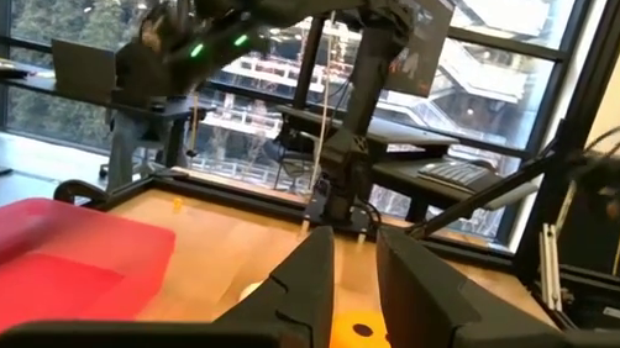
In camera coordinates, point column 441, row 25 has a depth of 127 cm.
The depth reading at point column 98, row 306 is 35 cm.
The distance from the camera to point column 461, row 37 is 261 cm.
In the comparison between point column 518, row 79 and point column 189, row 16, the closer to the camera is point column 189, row 16.
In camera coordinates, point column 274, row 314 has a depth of 6 cm.
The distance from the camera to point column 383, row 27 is 68 cm.
